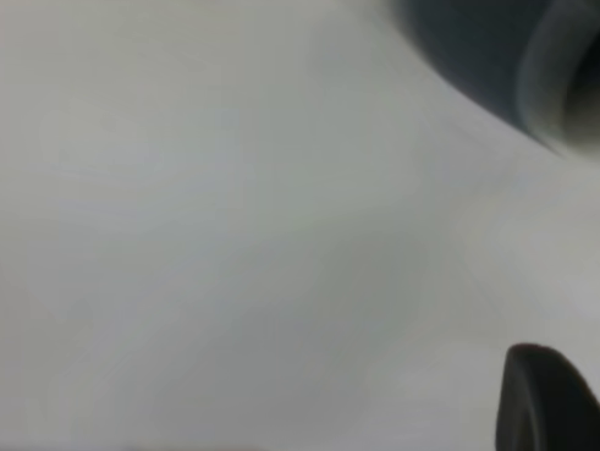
How far is it from point (108, 390) over to point (409, 259)? Give it in cm. 15.6
the depth at point (387, 378)? Give it in cm. 43.2
Range to point (108, 390)? Give it in cm. 35.0
